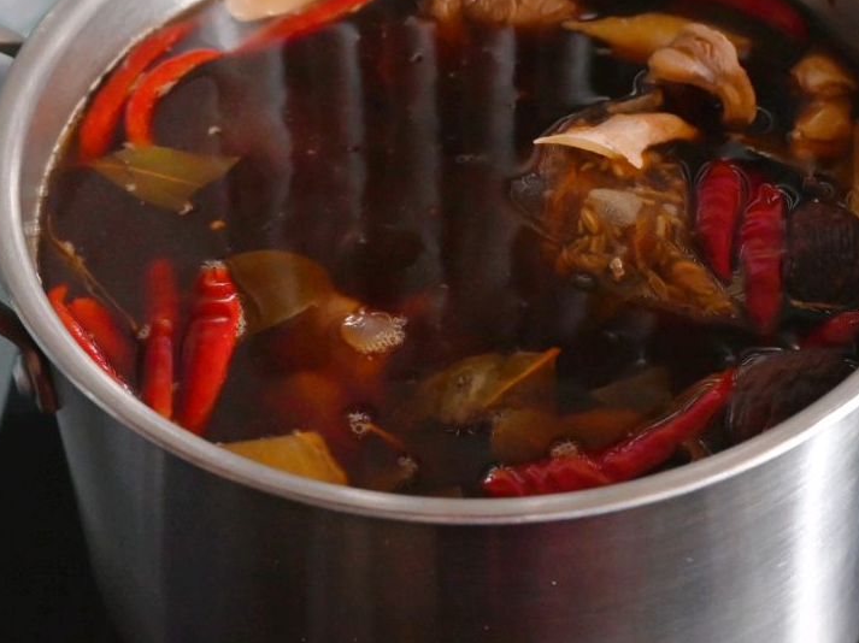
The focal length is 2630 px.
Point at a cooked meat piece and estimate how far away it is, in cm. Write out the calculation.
Pixel: (622, 226)
Edge pixels: (535, 158), (735, 319)
Apparent span = √((735 - 535)² + (319 - 158)²) = 257 px
Physical span ≈ 6.5 cm
Depth = focal length × physical span / apparent span = 2630 × 6.5 / 257 = 66.5 cm
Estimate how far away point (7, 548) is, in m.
0.719
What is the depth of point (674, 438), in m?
0.616
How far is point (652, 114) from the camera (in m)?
0.682
